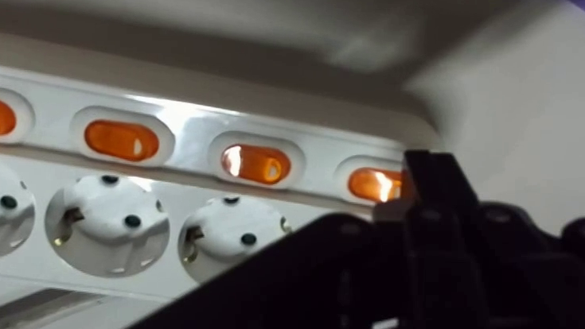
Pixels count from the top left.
i need the depth for the spot at [513, 227]
Tell me briefly. -> 12 cm from the camera.
i need the depth for the spot at [271, 22]
Tell me briefly. -> 20 cm from the camera.
i need the depth for the spot at [352, 163]
Tell me briefly. -> 19 cm from the camera.
i need the depth for the spot at [193, 255]
Tell me briefly. -> 21 cm from the camera.
i need the depth for the spot at [164, 190]
Tell me briefly. -> 19 cm from the camera.
i need the depth for the spot at [565, 91]
Tell me briefly. -> 22 cm from the camera.
What depth does the camera see the spot at [97, 227] at? Tell me briefly. -> 22 cm.
